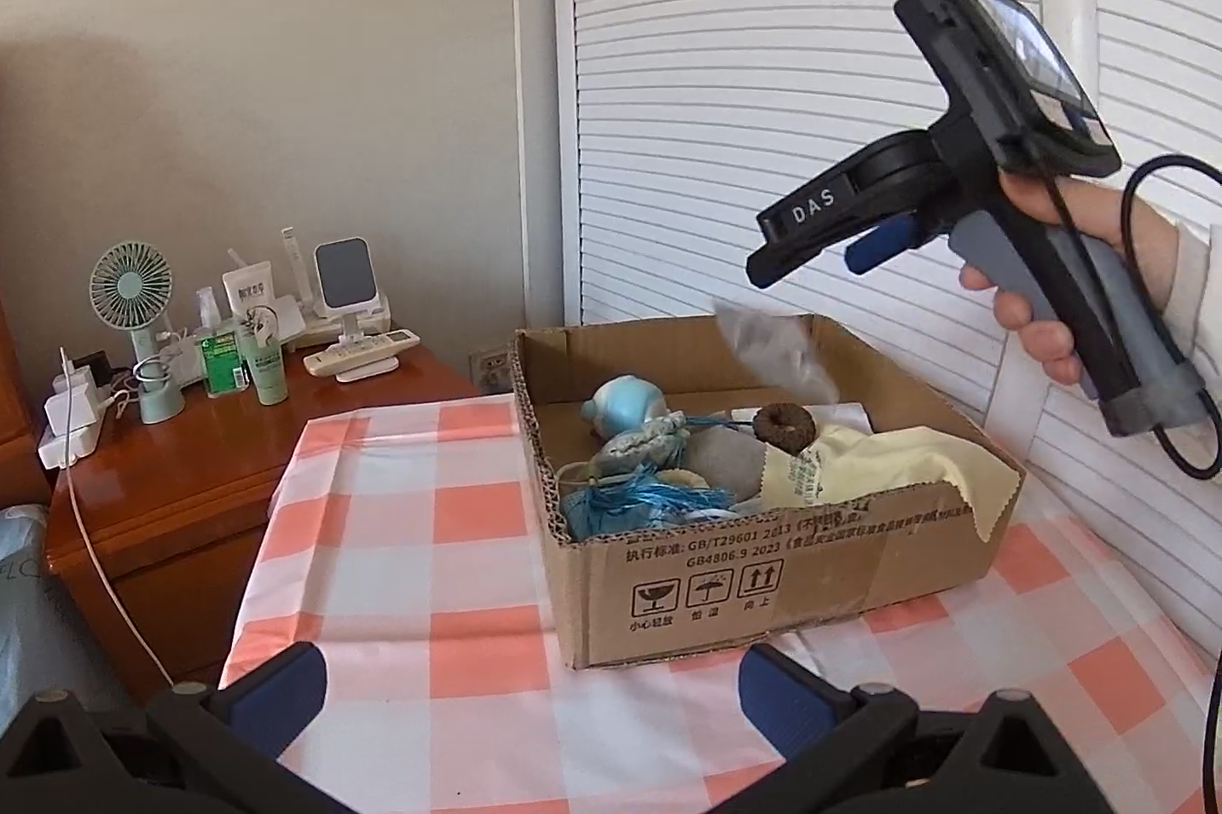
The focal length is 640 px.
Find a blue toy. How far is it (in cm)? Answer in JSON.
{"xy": [626, 406], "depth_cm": 38.2}
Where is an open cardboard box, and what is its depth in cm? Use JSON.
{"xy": [762, 600], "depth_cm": 26.9}
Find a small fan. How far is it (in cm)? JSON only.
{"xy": [136, 327], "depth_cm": 59.4}
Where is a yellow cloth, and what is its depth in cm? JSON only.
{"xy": [899, 468], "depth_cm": 26.8}
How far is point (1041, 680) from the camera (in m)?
0.239
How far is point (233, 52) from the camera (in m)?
0.628
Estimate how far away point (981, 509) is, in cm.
24.4
